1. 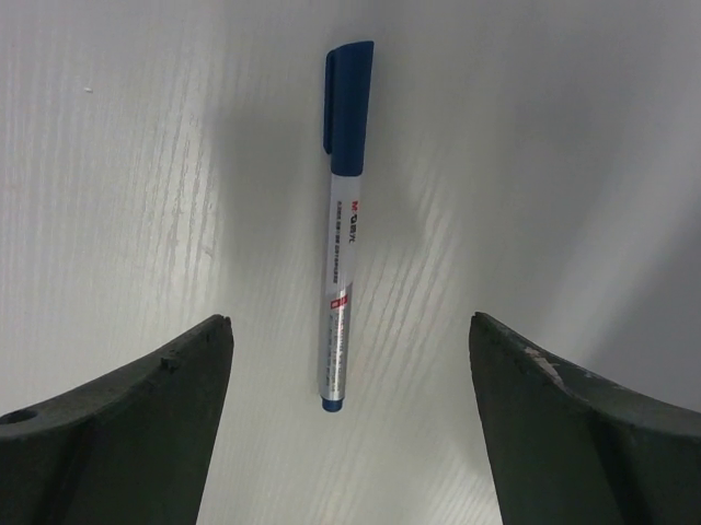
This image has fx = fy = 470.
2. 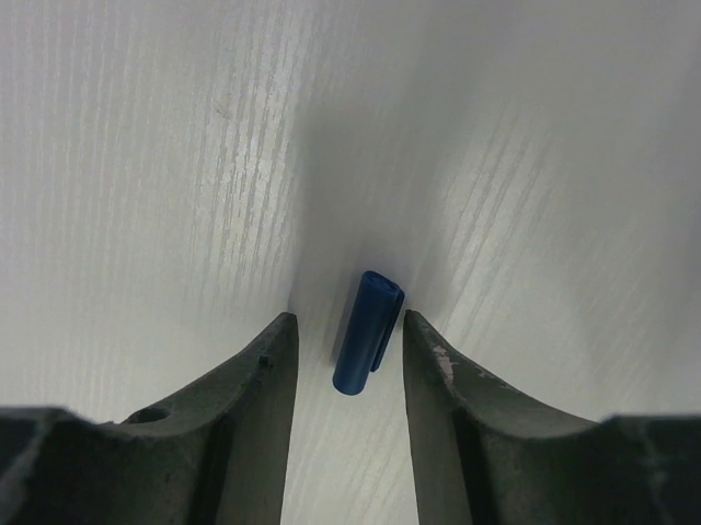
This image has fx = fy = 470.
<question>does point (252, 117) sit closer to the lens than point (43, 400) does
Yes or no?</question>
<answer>Yes.</answer>
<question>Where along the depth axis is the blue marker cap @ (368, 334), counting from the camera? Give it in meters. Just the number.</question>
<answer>0.144</answer>
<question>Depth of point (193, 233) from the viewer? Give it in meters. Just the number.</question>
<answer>0.140</answer>
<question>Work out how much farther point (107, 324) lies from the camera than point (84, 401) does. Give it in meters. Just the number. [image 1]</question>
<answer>0.098</answer>
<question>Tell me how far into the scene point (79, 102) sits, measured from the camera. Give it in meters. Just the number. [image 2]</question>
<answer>0.125</answer>
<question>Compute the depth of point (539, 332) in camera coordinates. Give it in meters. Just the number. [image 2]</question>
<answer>0.149</answer>
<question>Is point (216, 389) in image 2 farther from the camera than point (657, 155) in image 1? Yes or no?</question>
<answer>No.</answer>
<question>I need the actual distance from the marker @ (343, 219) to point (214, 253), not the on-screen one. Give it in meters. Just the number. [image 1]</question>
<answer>0.049</answer>
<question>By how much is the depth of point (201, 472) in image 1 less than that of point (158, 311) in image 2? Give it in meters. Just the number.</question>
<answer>0.032</answer>
